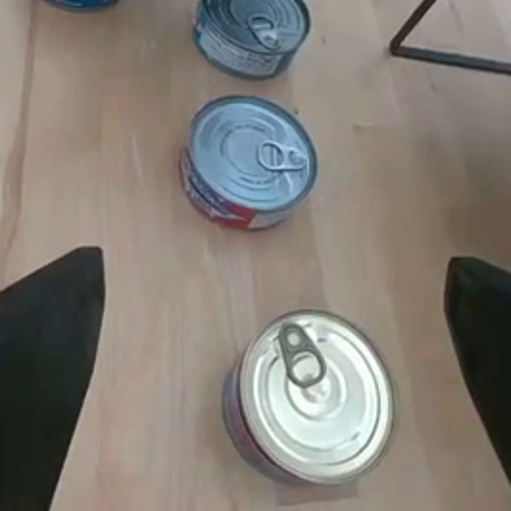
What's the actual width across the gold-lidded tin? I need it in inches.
Approximately 3.2 in.
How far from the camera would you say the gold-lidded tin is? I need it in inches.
Estimated at 12.3 in.
